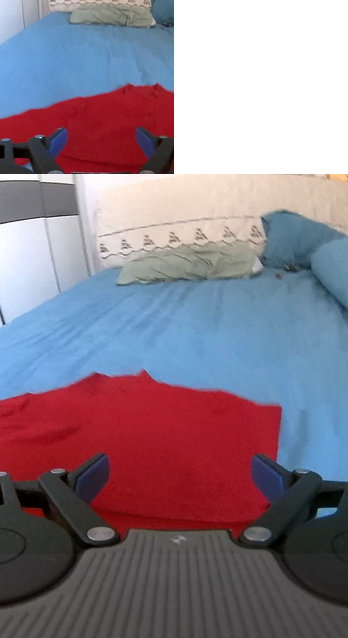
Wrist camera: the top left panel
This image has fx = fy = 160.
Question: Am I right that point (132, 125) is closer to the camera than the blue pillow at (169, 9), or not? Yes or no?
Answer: Yes.

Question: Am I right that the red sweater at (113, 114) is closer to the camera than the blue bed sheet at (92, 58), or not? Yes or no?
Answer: Yes.

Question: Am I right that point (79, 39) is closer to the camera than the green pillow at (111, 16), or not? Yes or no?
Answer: Yes.

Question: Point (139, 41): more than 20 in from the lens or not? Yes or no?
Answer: Yes.

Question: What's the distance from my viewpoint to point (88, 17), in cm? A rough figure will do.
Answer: 104 cm.

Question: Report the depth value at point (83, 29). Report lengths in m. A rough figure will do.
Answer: Somewhere near 0.91 m.

